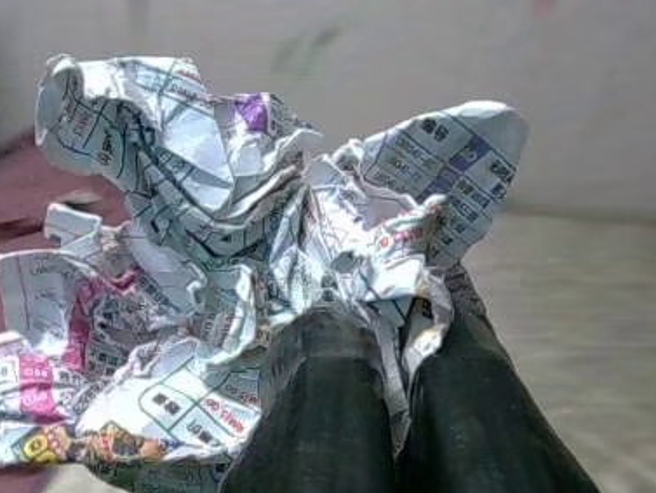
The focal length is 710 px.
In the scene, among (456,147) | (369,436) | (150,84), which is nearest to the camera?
(369,436)

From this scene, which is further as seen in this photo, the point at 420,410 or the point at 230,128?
the point at 230,128

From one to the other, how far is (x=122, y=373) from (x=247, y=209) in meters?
0.038

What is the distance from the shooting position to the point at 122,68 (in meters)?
0.131

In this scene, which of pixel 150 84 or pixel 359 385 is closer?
pixel 359 385

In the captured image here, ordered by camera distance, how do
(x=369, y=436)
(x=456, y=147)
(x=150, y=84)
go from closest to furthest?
(x=369, y=436) < (x=456, y=147) < (x=150, y=84)

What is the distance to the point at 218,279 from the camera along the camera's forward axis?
123 mm

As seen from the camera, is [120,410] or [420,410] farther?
[120,410]

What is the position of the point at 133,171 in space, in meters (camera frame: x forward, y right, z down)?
(0.127, -0.035, -0.013)

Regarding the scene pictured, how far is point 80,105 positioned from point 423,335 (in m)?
0.083

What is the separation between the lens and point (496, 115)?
0.336ft

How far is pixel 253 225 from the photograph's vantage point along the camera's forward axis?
0.393 feet

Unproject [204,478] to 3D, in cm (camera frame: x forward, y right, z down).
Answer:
(10.8, -1.9, 3.6)

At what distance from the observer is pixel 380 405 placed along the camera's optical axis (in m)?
0.068

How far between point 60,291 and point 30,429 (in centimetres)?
2.8

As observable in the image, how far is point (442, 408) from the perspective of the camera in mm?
68

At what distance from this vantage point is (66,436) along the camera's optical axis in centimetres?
12.0

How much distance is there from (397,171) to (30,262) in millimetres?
79

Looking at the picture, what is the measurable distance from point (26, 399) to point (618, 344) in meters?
0.875

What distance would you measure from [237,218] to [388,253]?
1.50 inches

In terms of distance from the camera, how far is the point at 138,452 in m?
0.111

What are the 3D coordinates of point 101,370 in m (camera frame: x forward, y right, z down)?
(0.131, -0.042, 0.023)

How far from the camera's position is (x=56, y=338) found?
0.445 ft
